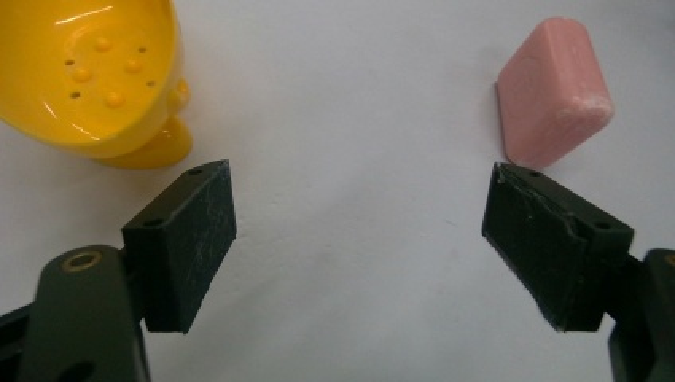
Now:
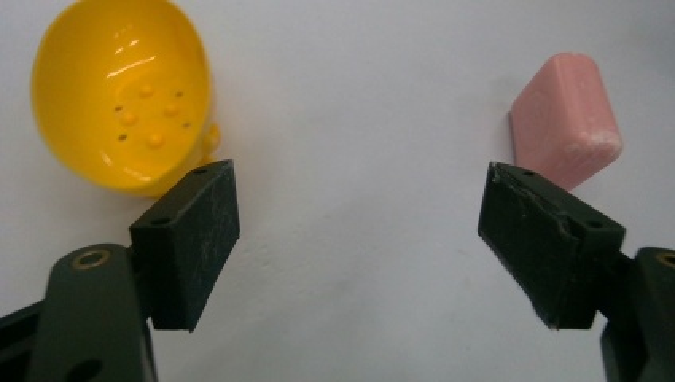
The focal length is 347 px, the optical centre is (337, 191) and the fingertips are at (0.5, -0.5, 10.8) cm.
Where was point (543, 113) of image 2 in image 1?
[533, 79]
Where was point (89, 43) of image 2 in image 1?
out of view
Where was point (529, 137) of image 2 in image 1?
[517, 105]
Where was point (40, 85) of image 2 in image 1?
out of view
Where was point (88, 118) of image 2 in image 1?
[31, 69]
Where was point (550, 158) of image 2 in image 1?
[539, 125]
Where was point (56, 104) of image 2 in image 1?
out of view
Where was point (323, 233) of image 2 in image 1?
[305, 203]
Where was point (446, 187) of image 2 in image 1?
[433, 156]
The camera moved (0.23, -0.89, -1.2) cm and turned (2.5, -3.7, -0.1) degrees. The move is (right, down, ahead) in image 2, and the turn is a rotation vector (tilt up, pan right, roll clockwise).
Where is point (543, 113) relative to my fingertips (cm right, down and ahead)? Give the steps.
Match in image 1: (533, 79)
Lens distortion: small
Without the rotation = (533, 79) rotated by (-2.5, 3.7, 0.1) degrees = (561, 92)
Shift in y = 92 - 113 = -21 px
Pixels from centre = 92 - 191 = -99 px
Depth = (focal length * move down - pixels from centre * move ahead) / shift = (347 * (-0.89) - (-99) * (-1.2)) / (-21) = (-308.83 - 118.8) / (-21) = -427.63 / (-21) = 20.4 cm
Right of the camera = (x - centre x) * depth / focal length = (543 - 337) * 20.4 / 347 = 12.1 cm
Down from the camera = (y - centre y) * depth / focal length = (113 - 191) * 20.4 / 347 = -4.6 cm
From the fingertips = (right, down, depth) - fingertips = (12.1, -4.6, 20.4) - (0.5, -0.5, 10.8) = (11.6, -4.1, 9.6) cm
Between the fingers? no
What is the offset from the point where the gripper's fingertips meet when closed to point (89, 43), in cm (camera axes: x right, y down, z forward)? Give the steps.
Match in image 1: out of view, so can't triangulate
Estimated depth ≈ 17.9 cm
Right of the camera = (x - centre x) * depth / focal length = (89 - 337) * 17.9 / 347 = -12.8 cm
Down from the camera = (y - centre y) * depth / focal length = (43 - 191) * 17.9 / 347 = -7.6 cm
From the fingertips = (right, down, depth) - fingertips = (-12.8, -7.6, 17.9) - (0.5, -0.5, 10.8) = (-13.3, -7.1, 7.1) cm
Between the fingers? no
